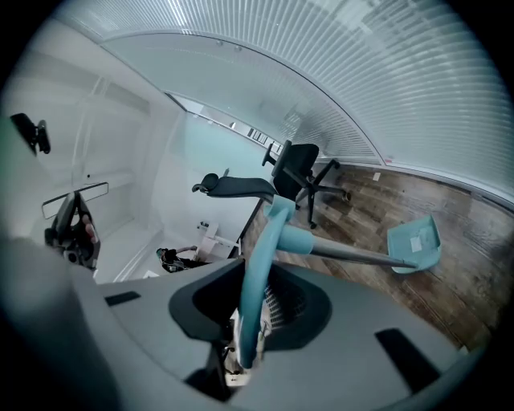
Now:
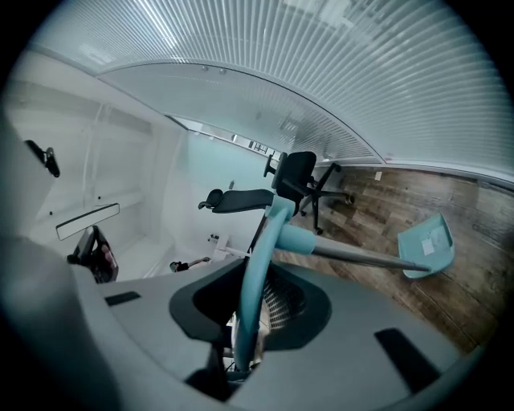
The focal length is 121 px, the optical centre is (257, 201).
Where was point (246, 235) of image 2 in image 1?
[236, 224]
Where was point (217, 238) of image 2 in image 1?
[207, 225]
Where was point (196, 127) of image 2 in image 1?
[195, 109]
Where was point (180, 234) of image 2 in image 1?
[169, 220]
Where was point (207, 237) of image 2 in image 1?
[197, 224]
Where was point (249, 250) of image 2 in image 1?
[238, 241]
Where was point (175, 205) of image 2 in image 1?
[166, 189]
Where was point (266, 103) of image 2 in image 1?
[275, 89]
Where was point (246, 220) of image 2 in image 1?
[238, 208]
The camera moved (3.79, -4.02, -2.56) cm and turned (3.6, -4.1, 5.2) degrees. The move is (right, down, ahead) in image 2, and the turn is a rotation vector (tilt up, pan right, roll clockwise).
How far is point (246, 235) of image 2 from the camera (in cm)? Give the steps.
In image 1: (236, 224)
Lens distortion: small
Corrected for the turn = (236, 224) rotated by (-3.6, 4.1, -5.2) degrees = (247, 233)
Parallax in y = 233 - 235 = -2 px, too small to triangulate
Depth by eye ~ 280.9 cm
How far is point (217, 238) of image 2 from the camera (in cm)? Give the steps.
In image 1: (207, 225)
Lens distortion: small
Corrected for the turn = (207, 225) rotated by (-3.6, 4.1, -5.2) degrees = (219, 236)
Parallax in x = 219 - 217 = 2 px, too small to triangulate
Depth by eye ~ 275.5 cm
